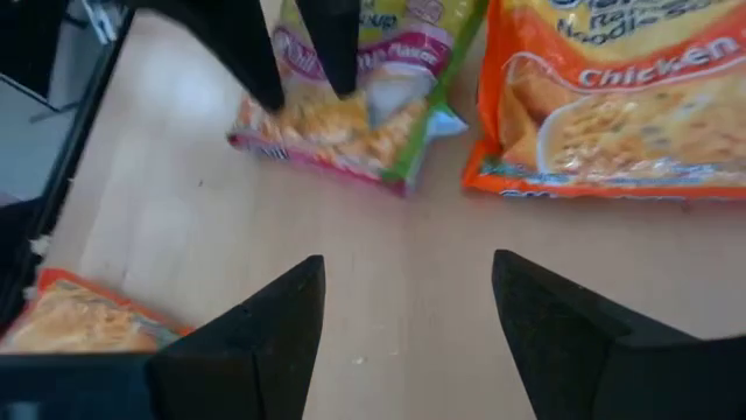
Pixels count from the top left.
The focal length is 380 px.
If the photo were rotated 180 degrees, would the green-pink packet located at (296, 117) be to the left or right of the orange chicken packet located at (617, 105)?
(A) left
(B) right
=> (B)
If the photo were rotated 180 degrees, which side of the green-pink packet located at (296, 117) would the orange chicken packet located at (617, 105) be on, right or left?
(A) left
(B) right
=> (A)
Is `depth(the green-pink packet located at (296, 117)) - depth(the orange chicken packet located at (617, 105))` negative or positive?
(A) positive
(B) negative
=> (A)
